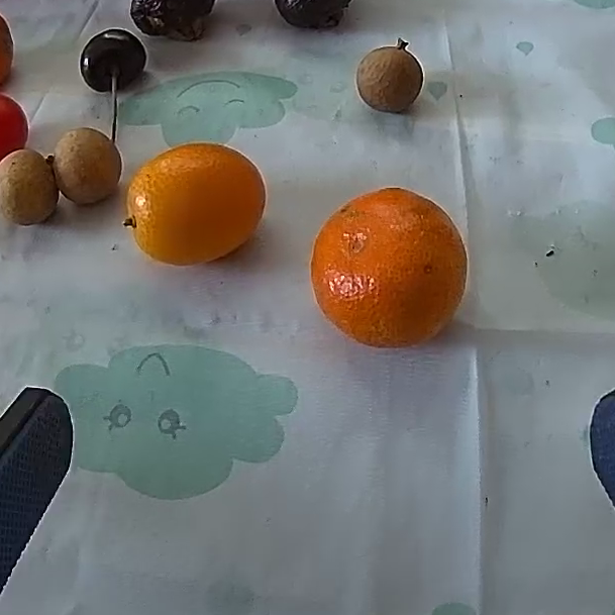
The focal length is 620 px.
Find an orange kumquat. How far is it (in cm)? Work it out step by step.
Location: (197, 203)
Endpoints: (127, 223), (265, 184)
Apparent span = sqrt((265 - 127)^2 + (223 - 184)^2) = 143 px
True span: about 4.2 cm
Distance = focal length * true span / apparent span = 620 * 4.2 / 143 = 18.2 cm
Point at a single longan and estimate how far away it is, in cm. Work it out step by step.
Location: (389, 77)
Endpoints: (377, 47), (402, 112)
Apparent span = sqrt((402 - 377)^2 + (112 - 47)^2) = 70 px
True span: about 2.5 cm
Distance = focal length * true span / apparent span = 620 * 2.5 / 70 = 22.1 cm
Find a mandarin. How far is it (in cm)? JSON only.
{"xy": [389, 267], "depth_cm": 14.8}
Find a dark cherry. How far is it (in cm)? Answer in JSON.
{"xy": [111, 60], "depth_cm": 23.2}
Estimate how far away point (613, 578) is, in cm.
12.5
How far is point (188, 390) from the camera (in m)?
0.163
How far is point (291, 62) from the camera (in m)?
0.251
